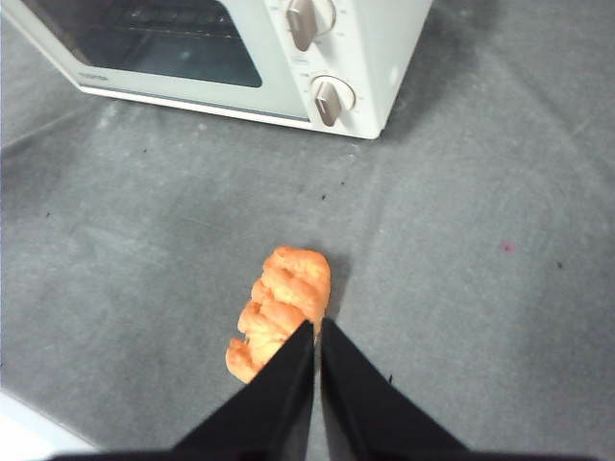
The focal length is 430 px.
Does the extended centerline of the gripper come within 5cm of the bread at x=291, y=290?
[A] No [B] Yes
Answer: A
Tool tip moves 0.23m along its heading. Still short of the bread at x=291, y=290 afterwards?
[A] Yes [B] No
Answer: B
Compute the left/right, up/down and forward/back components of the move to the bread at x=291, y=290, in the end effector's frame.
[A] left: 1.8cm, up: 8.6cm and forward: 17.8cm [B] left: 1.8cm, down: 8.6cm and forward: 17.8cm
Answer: B
